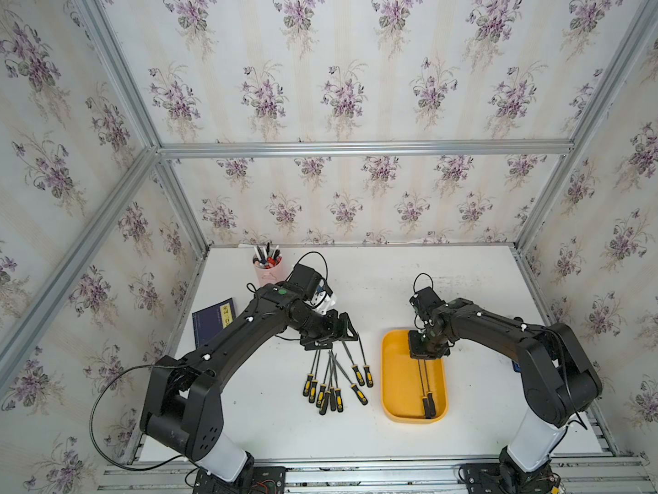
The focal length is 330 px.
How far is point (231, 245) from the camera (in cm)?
124.9
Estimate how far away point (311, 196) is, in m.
1.116
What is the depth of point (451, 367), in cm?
91.6
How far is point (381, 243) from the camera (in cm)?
127.7
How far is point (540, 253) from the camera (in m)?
1.183
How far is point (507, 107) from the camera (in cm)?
91.5
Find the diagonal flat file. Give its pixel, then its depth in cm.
(360, 395), 87.2 cm
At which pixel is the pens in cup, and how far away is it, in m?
(263, 258), 1.063 m
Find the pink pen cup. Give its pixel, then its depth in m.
(265, 277), 1.038 m
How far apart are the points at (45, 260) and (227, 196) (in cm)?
55.2
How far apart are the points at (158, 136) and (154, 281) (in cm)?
41.1
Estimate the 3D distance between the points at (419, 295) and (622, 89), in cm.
72.6
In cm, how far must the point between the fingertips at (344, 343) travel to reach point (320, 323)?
11.8
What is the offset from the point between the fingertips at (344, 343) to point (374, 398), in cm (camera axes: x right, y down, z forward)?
7.6, 15.4, 5.5
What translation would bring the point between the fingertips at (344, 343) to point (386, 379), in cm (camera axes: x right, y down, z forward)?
11.3, 11.5, 8.4
